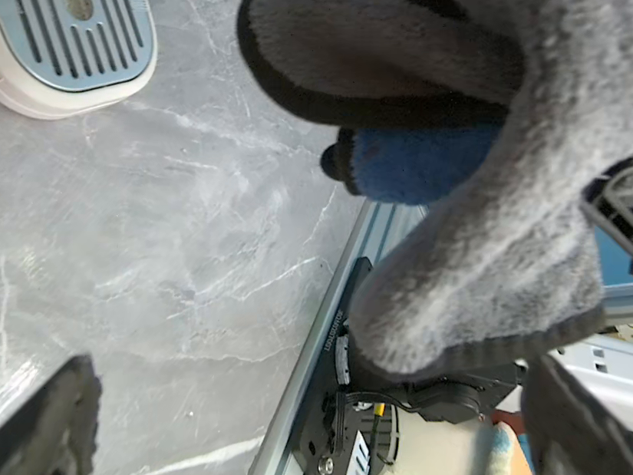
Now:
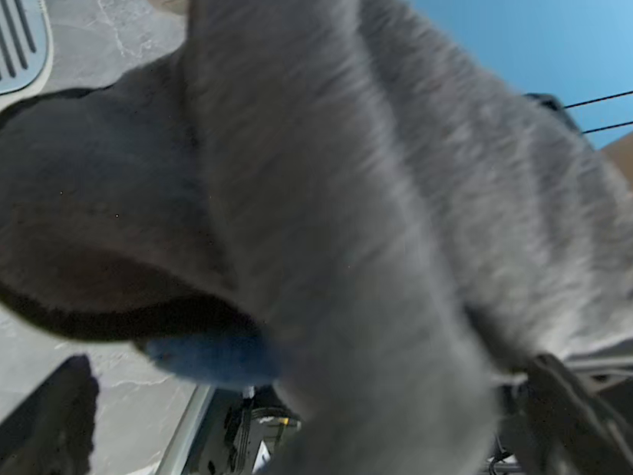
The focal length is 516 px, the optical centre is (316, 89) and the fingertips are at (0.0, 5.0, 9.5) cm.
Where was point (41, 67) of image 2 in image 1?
[147, 61]
